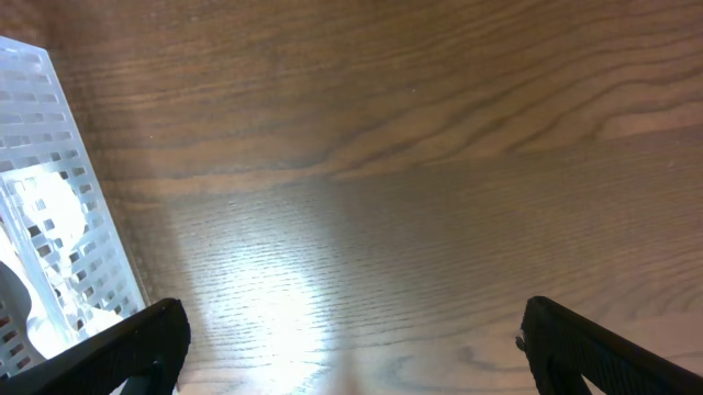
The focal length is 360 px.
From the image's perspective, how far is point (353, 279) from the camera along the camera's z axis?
12.39 inches

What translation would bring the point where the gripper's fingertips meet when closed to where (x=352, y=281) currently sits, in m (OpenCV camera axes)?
(0.003, 0.041, 0.221)

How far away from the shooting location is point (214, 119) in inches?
10.85

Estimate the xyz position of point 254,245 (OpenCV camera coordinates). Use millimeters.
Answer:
(-80, 42, 303)

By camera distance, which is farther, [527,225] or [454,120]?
[527,225]

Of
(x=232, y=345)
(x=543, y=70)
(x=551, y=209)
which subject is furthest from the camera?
(x=232, y=345)

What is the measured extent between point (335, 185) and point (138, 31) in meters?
0.185

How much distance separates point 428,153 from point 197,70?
0.190 m

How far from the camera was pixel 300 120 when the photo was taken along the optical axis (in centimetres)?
27.8

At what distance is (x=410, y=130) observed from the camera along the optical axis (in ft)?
0.930

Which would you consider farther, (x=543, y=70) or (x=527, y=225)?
(x=527, y=225)

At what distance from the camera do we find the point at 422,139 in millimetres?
286

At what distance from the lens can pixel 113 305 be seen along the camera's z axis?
0.278 metres

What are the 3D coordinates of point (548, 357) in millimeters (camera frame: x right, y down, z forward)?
(48, 38, 84)

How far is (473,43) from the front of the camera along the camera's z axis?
268mm

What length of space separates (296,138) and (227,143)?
5.4cm

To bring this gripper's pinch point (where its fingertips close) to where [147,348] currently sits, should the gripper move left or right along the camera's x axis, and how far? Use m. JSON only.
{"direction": "left", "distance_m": 0.044}

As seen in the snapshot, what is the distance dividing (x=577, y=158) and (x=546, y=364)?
0.264m

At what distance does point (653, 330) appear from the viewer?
34.0cm

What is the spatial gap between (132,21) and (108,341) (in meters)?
0.268

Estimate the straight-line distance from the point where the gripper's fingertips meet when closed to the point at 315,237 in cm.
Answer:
21.0

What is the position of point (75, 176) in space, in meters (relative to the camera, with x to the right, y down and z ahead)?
(-0.203, -0.015, 0.262)

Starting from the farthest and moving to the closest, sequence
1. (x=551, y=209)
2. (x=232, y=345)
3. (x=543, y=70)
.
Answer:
(x=232, y=345), (x=551, y=209), (x=543, y=70)

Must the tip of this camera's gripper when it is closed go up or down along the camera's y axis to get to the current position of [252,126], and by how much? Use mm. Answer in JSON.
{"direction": "up", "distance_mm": 89}

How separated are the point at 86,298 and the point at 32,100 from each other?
0.465 feet

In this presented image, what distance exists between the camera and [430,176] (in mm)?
294
